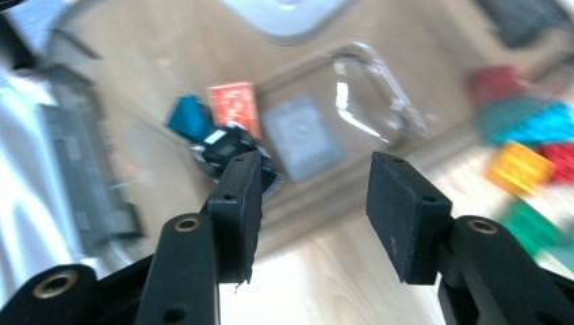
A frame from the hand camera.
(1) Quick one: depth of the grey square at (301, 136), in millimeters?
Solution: 262 millimeters
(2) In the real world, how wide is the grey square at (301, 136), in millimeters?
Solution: 51 millimeters
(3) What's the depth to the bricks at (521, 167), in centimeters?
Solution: 22.7 centimeters
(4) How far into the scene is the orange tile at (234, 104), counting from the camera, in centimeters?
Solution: 24.5 centimeters
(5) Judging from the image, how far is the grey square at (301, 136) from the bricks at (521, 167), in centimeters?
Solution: 17.6 centimeters
